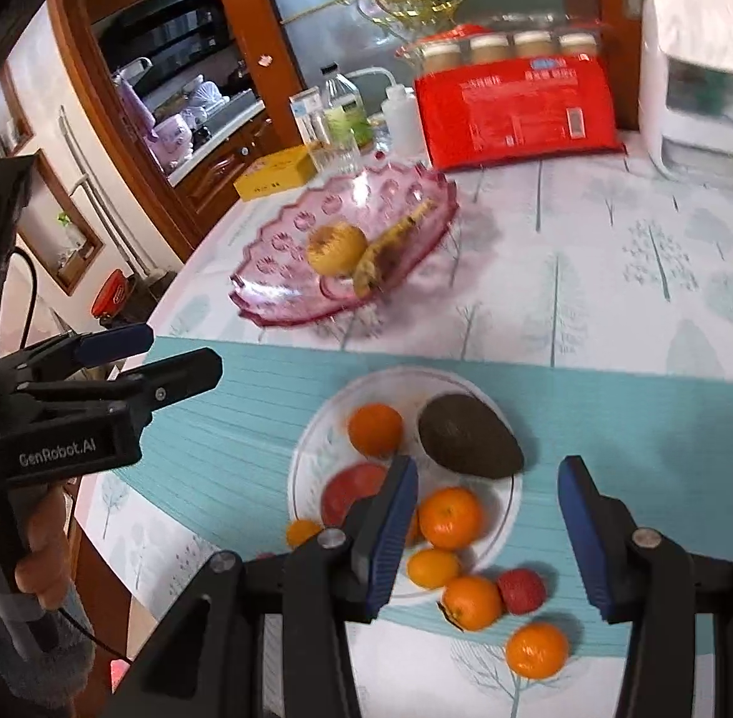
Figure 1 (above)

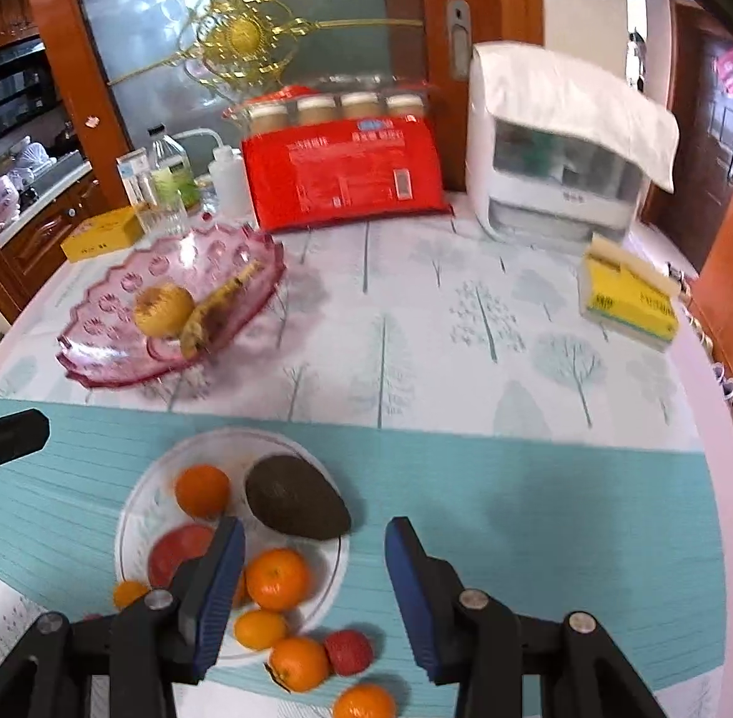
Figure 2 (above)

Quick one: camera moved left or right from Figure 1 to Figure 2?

right

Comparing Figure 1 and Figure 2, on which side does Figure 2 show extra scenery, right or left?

right

